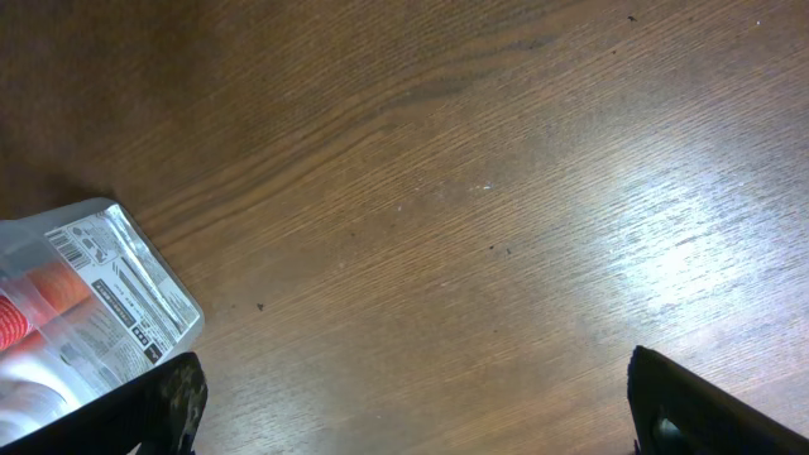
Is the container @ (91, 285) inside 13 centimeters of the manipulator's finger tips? No.
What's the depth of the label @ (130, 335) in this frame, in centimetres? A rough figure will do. 22
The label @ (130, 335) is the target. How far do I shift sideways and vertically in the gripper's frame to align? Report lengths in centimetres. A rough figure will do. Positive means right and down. [-15, 8]
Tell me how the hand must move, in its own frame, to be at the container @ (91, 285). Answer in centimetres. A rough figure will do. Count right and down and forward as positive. [-17, 5, 11]
